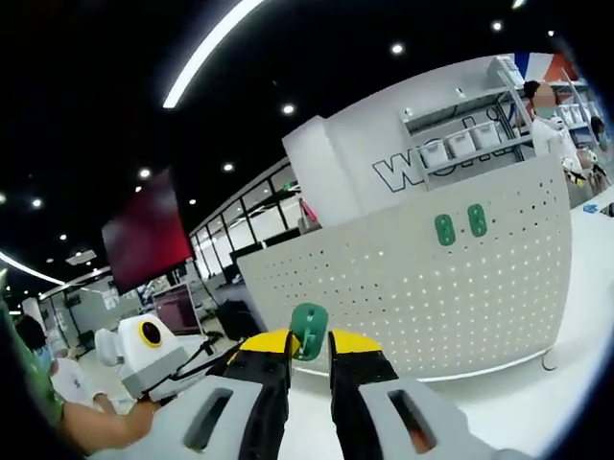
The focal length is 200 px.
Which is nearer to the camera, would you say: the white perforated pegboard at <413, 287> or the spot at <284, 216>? The white perforated pegboard at <413, 287>
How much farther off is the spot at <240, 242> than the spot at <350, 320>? Roughly 4808 mm
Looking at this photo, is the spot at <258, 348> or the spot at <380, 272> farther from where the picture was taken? The spot at <380, 272>
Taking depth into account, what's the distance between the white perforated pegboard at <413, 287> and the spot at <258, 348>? Roughly 272 mm
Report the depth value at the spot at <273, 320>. Roughly 494 mm
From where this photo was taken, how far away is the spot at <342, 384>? Roughly 60 mm
